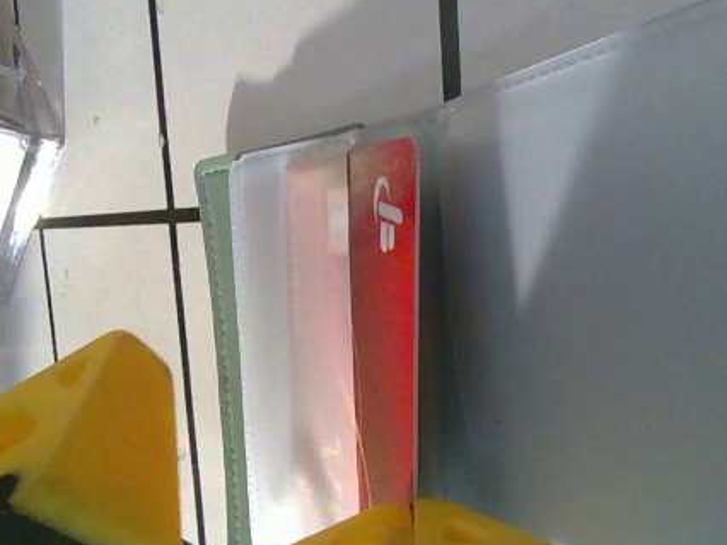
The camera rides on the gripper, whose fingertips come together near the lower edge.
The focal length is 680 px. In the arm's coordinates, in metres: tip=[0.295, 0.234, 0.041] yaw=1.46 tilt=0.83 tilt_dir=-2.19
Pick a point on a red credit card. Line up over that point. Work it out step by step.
Red credit card: at (383, 318)
Going straight down, the gripper lands at: (507, 491)
Offset right in the image ≈ -0.011 m
Offset up in the image ≈ 0.029 m
Image right, in the arm's axes = (cos(yaw), sin(yaw)) = (cos(1.46), sin(1.46)) = (0.111, 0.994)
Image up, in the arm's axes = (-sin(yaw), cos(yaw)) = (-0.994, 0.111)
Move = offset right × image right + offset up × image up = -0.011 × (0.111, 0.994) + 0.029 × (-0.994, 0.111) = (-0.030, -0.008) m
Target = tip + move = (0.295, 0.234) + (-0.030, -0.008) = (0.265, 0.226) m
Length of the move = √((-0.030)² + (-0.008)²) = 0.031 m
Lined up before moving (within 0.02 m)? 0.031 ≥ 0.02, so no
